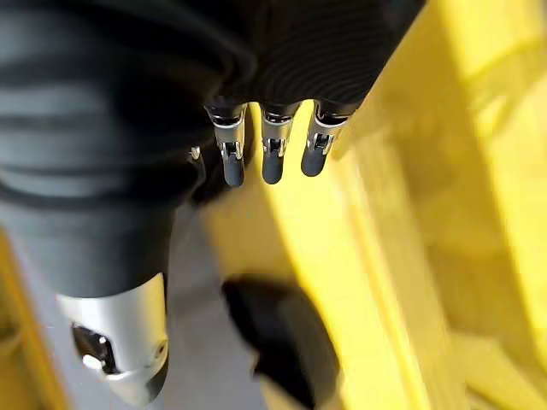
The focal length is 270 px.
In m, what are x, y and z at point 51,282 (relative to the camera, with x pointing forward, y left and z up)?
(0.095, 0.073, -0.023)

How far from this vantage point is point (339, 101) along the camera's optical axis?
9.1cm

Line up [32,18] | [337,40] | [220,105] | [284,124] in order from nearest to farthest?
1. [32,18]
2. [337,40]
3. [220,105]
4. [284,124]

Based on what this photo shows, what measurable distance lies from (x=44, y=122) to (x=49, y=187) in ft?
0.055

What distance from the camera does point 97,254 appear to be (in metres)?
0.085

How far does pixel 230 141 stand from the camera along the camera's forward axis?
15.7 centimetres

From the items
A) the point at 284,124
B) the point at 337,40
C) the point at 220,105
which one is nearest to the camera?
the point at 337,40

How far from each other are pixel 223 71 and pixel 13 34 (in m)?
0.037

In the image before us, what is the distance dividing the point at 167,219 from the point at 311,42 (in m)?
0.064

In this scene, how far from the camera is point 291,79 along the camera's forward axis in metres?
0.076

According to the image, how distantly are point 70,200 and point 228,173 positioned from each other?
13.9 cm

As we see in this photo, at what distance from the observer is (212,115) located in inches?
5.06

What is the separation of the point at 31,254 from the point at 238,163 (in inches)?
5.10

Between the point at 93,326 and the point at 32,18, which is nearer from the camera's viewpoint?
the point at 32,18

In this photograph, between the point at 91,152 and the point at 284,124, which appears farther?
the point at 284,124

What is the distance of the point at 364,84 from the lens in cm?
8.3

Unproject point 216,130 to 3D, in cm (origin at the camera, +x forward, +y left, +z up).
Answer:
(14.3, 2.3, 4.7)

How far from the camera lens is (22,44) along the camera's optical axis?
42 millimetres

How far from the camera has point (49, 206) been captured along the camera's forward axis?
65 mm

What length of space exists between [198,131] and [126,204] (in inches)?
0.99

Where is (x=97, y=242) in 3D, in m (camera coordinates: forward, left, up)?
(0.077, 0.046, -0.007)

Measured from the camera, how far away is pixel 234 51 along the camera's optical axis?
5.9 centimetres

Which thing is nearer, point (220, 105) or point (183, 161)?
point (183, 161)
